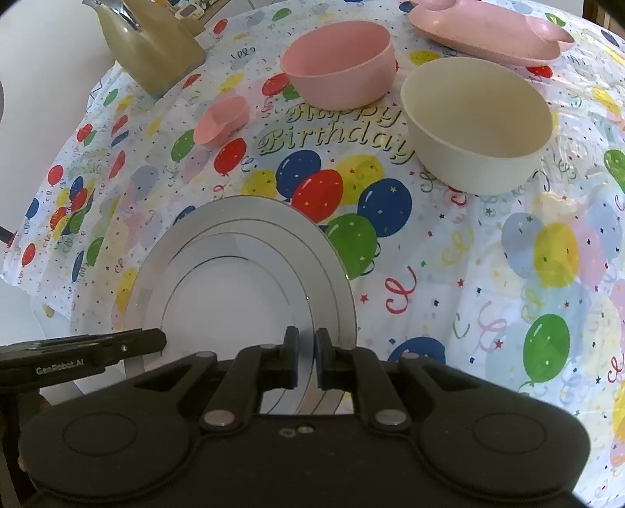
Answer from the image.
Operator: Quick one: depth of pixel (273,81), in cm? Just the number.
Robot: 31.1
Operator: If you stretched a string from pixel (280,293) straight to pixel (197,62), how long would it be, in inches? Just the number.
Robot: 19.6
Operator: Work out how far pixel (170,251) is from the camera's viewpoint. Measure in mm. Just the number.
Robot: 202
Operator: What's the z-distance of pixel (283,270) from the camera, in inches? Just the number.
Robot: 6.5
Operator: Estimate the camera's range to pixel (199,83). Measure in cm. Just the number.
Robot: 37.4
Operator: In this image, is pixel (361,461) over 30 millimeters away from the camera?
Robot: Yes
